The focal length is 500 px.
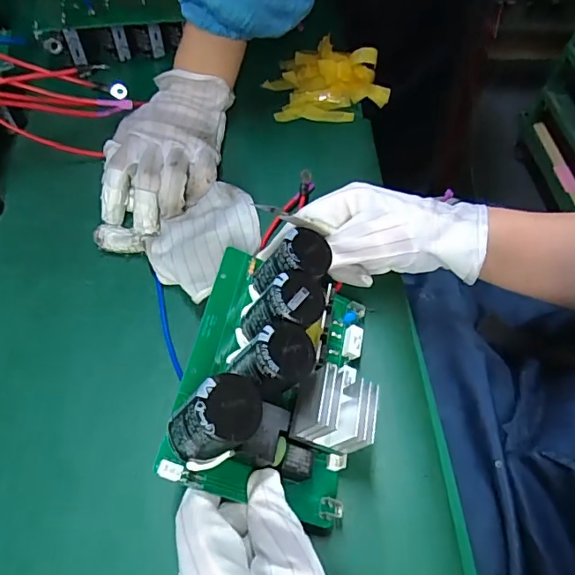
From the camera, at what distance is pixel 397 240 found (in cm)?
33.4

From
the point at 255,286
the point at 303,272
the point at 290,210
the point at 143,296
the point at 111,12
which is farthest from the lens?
the point at 111,12

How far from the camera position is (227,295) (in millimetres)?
333

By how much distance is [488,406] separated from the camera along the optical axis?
41.6 centimetres

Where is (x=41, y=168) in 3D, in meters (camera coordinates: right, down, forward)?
(-0.222, -0.108, 0.448)

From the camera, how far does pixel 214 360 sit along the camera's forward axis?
1.003 ft

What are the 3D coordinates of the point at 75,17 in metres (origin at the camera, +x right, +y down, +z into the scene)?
(-0.203, -0.258, 0.475)

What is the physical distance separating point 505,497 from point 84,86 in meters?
0.480

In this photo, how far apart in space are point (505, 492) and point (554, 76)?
4.015 feet

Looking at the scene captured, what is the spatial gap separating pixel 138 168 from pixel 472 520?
39.2 cm

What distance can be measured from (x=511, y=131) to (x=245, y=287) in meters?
1.291

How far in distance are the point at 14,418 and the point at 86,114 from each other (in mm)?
258

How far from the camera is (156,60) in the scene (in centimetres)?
53.2

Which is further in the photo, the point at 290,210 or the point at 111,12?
the point at 111,12

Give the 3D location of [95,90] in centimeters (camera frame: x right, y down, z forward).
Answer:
(-16.5, -17.0, 42.8)

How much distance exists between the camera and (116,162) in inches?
15.77

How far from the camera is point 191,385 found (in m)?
0.290

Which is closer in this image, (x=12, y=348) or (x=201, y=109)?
(x=12, y=348)

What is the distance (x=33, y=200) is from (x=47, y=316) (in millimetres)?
117

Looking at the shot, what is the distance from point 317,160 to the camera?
19.17 inches

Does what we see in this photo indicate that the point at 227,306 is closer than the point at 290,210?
Yes

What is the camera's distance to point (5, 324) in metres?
0.371

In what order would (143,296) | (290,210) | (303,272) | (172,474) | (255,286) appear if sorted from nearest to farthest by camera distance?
1. (172,474)
2. (303,272)
3. (255,286)
4. (143,296)
5. (290,210)
